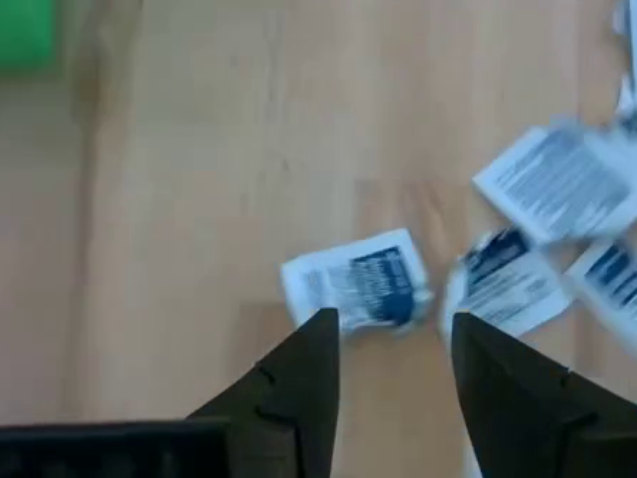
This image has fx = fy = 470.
camera to the spot at (428, 336) distance pls
=> Looks like 169 millimeters.
Please compute the straight-line distance between the spot at (428, 336) and the spot at (355, 13).
=> That's roughly 130 millimeters.
What's the distance from my viewpoint to the spot at (157, 249)?
=> 178 millimeters or so.
Estimate depth: the spot at (355, 13).
=> The spot at (355, 13) sits about 187 millimeters away.
camera to the spot at (241, 404) distance pls
=> It's roughly 64 millimeters from the lens.
How far away does the spot at (316, 223) sit from the point where this was shot?
=> That's 176 millimeters.
Report the depth value at the spot at (512, 205).
=> Estimated at 169 millimeters.
Report the depth value at the spot at (19, 36).
=> Roughly 170 millimeters.
